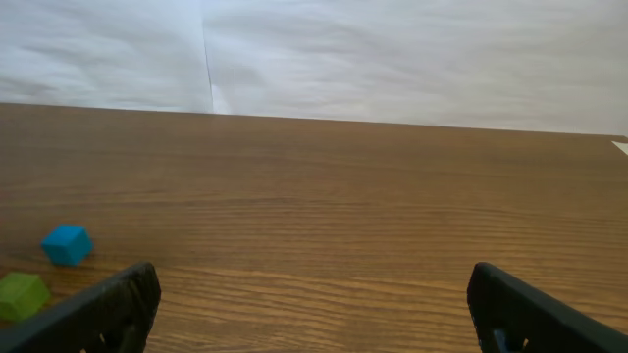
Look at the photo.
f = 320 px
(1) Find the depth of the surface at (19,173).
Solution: ~17.6 inches
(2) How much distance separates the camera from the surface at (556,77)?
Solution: ~22.2 inches
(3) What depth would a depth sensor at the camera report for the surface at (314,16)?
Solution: ~21.1 inches
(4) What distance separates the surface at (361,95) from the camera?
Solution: ~23.9 inches
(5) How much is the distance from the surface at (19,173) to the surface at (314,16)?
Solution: ~19.7 inches
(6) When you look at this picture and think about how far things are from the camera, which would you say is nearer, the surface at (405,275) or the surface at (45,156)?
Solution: the surface at (405,275)
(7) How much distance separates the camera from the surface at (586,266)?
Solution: ~13.1 inches
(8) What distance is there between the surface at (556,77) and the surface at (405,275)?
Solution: ~19.8 inches
